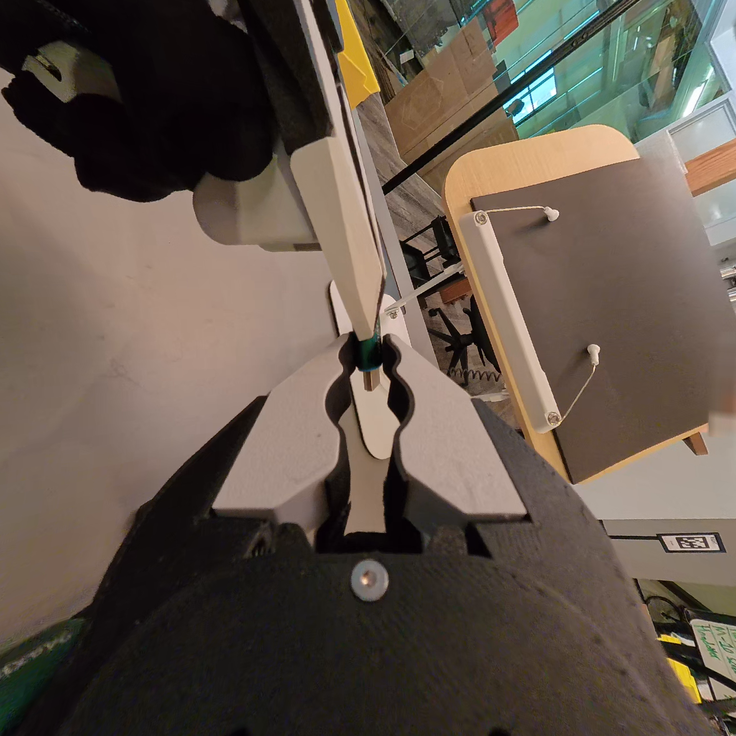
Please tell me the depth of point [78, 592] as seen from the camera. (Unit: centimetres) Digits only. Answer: 14.7
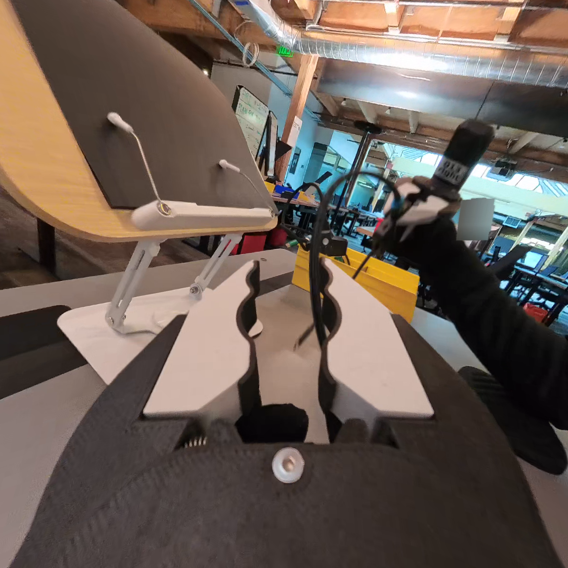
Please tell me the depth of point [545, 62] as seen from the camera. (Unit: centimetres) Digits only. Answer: 255.0
